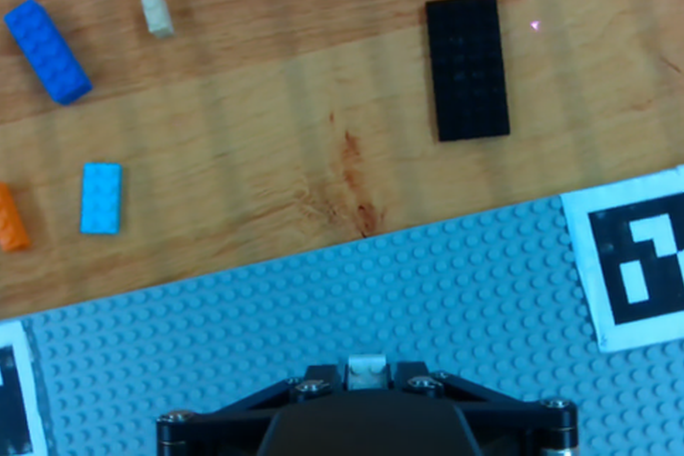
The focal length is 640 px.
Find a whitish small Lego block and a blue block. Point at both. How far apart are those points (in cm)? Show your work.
Whitish small Lego block: at (160, 26), depth: about 29.0 cm
Blue block: at (31, 26), depth: about 29.4 cm
Difference across the image: about 6.0 cm
Depth difference = 29.4 - 29.0 = 0.4 cm
Straight-line distance = sqrt(difference across the image^2 + depth difference^2) = sqrt(6.0^2 + 0.4^2) = 6.0 cm
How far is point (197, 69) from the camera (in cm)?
29.9
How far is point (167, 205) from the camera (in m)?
0.297
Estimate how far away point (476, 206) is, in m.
0.288
